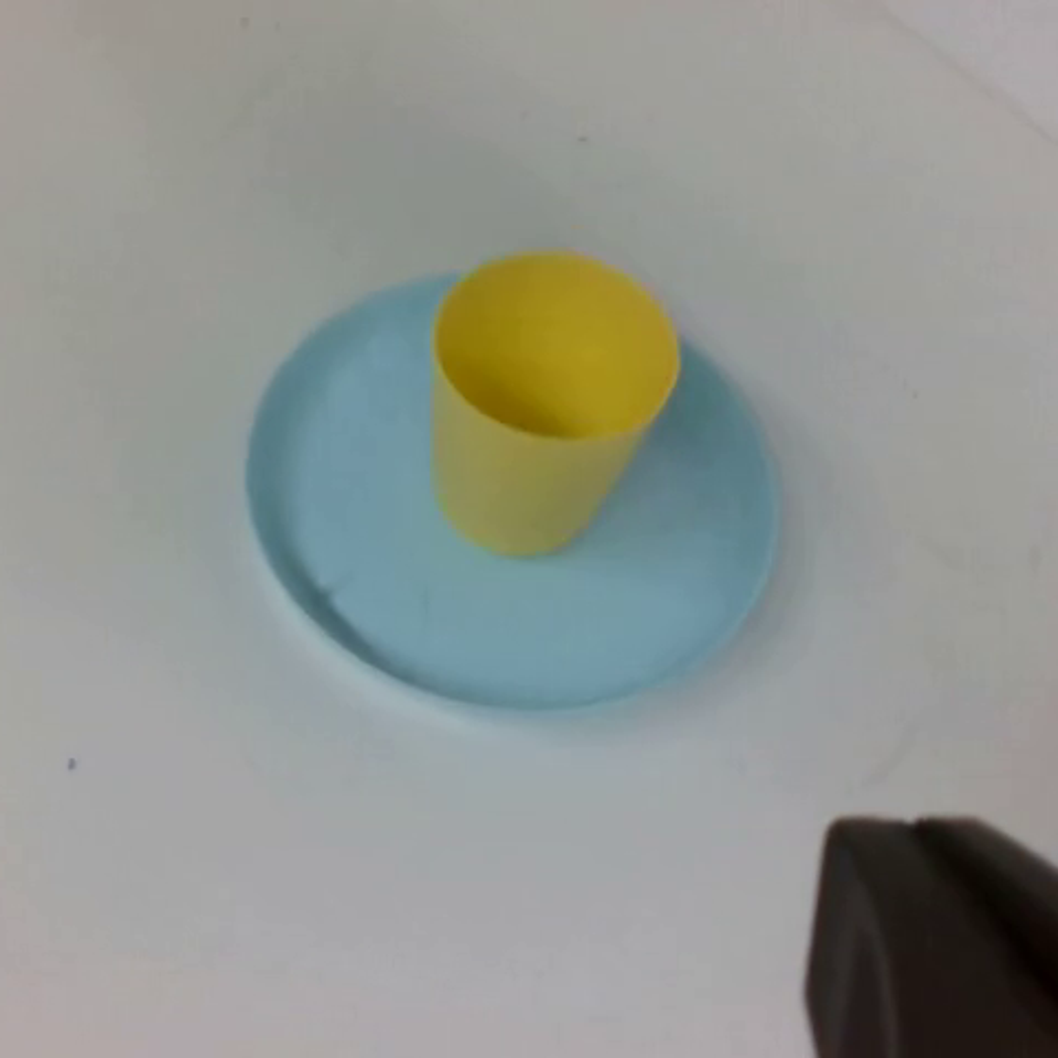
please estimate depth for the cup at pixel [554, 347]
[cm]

43.8 centimeters

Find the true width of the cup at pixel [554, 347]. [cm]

6.8 centimeters

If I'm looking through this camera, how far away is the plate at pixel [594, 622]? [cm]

44.1 centimeters

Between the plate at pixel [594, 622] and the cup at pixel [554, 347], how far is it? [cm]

9.2 centimeters

